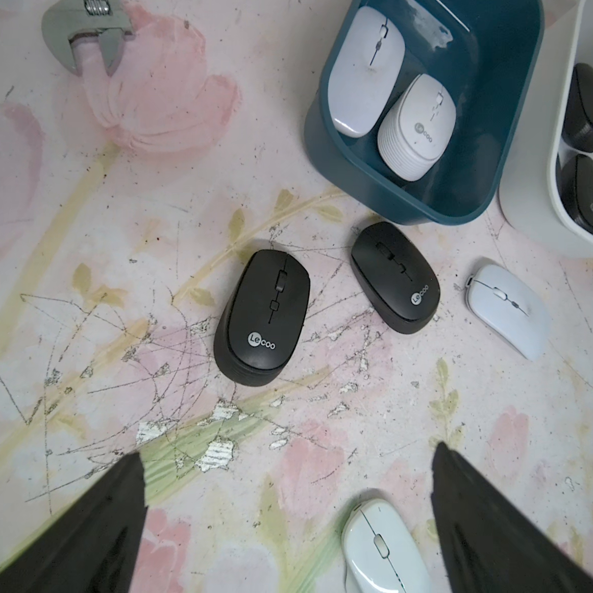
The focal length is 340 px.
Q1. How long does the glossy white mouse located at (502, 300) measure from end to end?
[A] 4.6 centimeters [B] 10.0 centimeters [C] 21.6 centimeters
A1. [B]

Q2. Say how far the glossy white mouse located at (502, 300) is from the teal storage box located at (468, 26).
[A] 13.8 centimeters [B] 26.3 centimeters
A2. [B]

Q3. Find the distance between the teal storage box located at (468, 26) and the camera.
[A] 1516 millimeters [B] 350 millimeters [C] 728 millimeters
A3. [B]

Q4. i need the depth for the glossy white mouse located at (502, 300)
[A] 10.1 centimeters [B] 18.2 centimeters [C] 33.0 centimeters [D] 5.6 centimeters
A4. [C]

